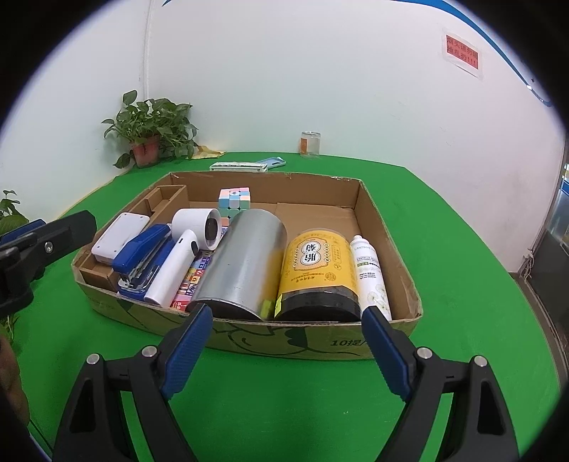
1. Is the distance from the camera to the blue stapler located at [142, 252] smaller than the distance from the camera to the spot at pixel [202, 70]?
yes
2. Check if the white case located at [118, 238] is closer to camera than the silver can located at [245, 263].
no
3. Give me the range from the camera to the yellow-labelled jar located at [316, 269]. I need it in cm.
19.5cm
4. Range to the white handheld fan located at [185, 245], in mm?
246mm
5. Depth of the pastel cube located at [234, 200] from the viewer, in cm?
36.5cm
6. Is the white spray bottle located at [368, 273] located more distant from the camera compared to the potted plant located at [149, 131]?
no
